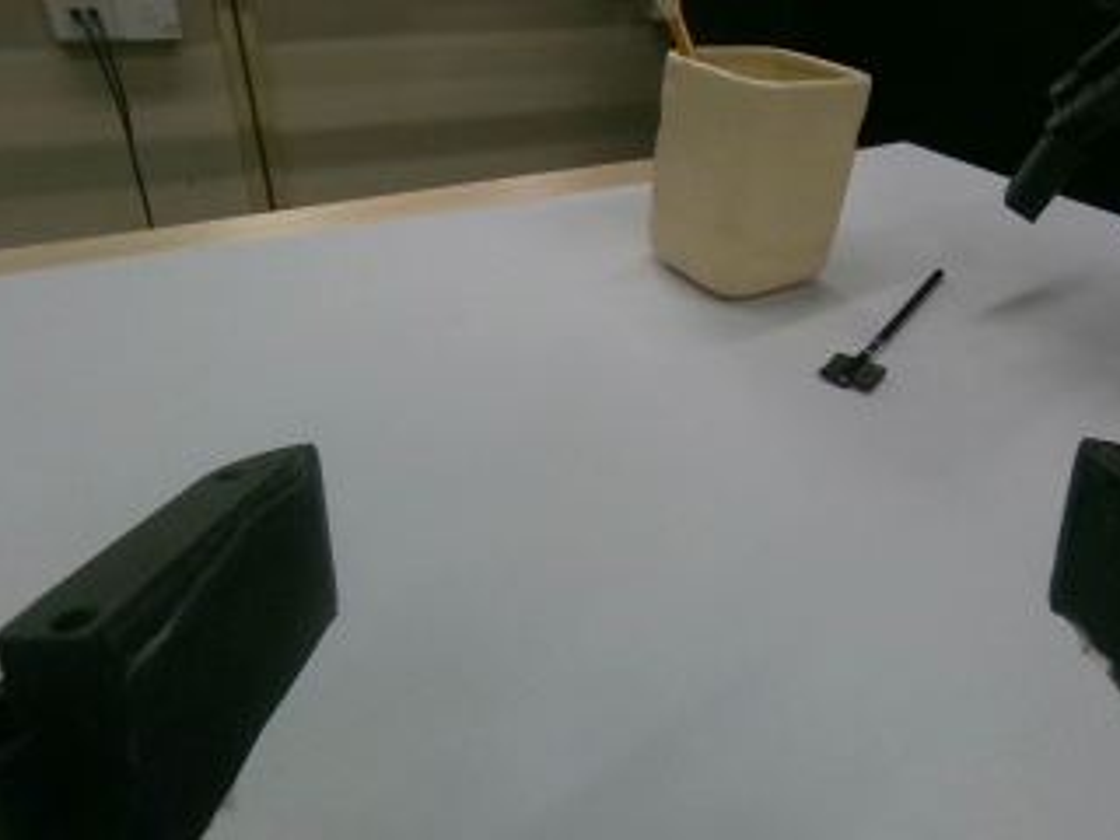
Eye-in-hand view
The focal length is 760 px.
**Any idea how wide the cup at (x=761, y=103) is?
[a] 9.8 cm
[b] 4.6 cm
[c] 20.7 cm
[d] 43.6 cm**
a

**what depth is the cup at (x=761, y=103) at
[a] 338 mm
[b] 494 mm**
a

